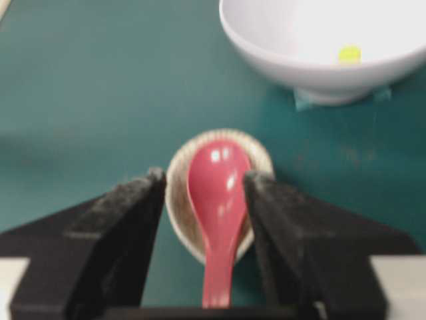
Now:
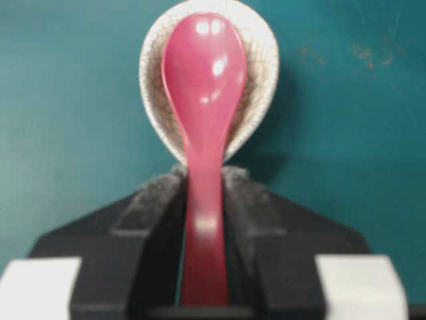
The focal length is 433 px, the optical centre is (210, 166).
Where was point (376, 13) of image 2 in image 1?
[356, 120]
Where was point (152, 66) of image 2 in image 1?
[176, 189]
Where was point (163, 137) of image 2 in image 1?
[187, 244]
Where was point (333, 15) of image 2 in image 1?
[320, 128]
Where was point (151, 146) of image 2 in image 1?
[182, 254]
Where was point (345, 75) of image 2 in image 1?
[336, 174]
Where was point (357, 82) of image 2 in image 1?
[347, 179]
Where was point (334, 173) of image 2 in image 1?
hidden
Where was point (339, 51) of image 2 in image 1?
[329, 156]
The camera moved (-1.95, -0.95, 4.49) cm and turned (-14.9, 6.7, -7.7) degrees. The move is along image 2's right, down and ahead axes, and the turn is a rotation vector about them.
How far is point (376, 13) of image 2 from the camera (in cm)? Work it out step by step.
In image 1: (356, 120)
Lens distortion: small
With the camera's turn undone = (356, 120) rotated by (14.9, -6.7, 7.7) degrees = (321, 22)
Disparity in x = 321 − 376 = -55 px
Pixels from centre = 321 − 210 = 111 px
Depth = (focal length × move right − pixels from centre × move ahead) / disparity = (433 × (-1.95) − 111 × 4.49) / (-55) = (-844.35 − 498.39) / (-55) = -1342.74 / (-55) = 24.4 cm
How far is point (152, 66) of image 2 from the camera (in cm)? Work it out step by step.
In image 1: (176, 189)
Lens distortion: small
With the camera's turn undone = (176, 189) rotated by (14.9, -6.7, 7.7) degrees = (128, 66)
Disparity in x = 128 − 152 = -24 px
Pixels from centre = 128 − 210 = -82 px
Depth = (focal length × move right − pixels from centre × move ahead) / disparity = (433 × (-1.95) − (-82) × 4.49) / (-24) = (-844.35 − (-368.18)) / (-24) = -476.17 / (-24) = 19.8 cm
